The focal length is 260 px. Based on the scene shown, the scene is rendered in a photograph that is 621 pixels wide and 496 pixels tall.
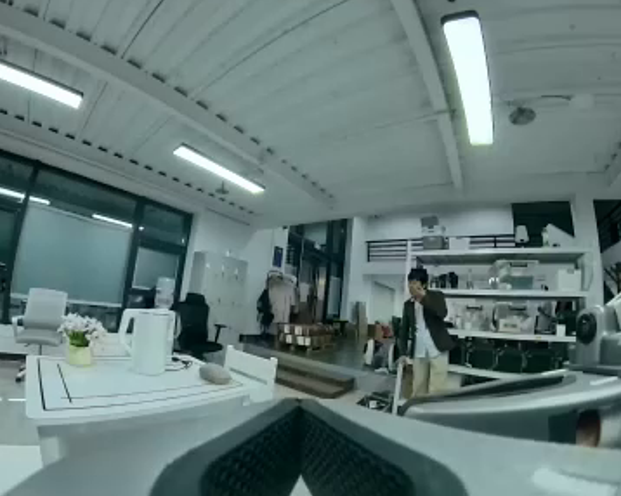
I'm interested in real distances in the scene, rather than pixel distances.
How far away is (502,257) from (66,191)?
5480 millimetres

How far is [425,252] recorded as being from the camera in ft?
9.319

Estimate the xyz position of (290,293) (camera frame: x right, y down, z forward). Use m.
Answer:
(-0.431, 1.002, 5.606)

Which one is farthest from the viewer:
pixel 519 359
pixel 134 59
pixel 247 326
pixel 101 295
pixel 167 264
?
pixel 247 326

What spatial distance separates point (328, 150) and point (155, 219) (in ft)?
9.986

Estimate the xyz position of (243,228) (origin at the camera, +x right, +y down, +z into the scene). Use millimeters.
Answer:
(-1340, -414, 5160)

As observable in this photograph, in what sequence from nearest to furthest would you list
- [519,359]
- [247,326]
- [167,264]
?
[519,359], [167,264], [247,326]

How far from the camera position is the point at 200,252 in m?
4.044

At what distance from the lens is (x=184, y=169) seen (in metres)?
3.508

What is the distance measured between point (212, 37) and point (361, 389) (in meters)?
4.166

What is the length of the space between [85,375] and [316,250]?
20.883 feet

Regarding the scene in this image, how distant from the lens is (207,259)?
3.943 metres

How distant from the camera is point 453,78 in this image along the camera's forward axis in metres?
1.658

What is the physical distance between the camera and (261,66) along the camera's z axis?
1799 mm

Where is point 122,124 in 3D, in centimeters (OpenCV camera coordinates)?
(-207.4, -144.2, 240.5)

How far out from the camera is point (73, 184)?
2880 mm

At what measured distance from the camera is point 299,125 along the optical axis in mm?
2513

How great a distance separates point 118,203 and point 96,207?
0.360m

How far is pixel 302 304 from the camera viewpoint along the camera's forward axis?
6254 mm

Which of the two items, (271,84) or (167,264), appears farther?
(167,264)

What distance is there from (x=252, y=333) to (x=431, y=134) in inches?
177.35

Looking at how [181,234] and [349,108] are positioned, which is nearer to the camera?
[349,108]
